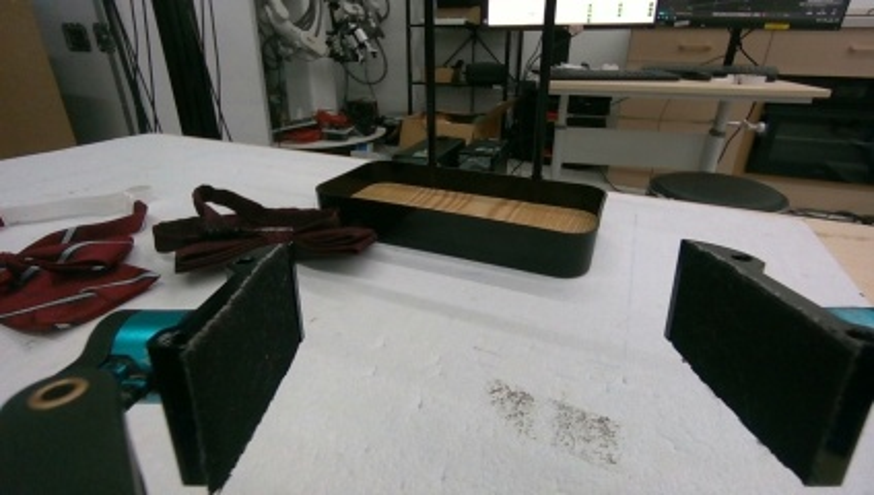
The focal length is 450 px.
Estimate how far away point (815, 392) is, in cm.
6.2
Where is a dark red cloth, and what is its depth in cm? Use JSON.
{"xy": [211, 238], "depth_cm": 27.7}
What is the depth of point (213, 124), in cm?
136.9
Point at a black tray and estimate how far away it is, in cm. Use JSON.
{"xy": [547, 252], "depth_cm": 26.3}
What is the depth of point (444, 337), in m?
0.21
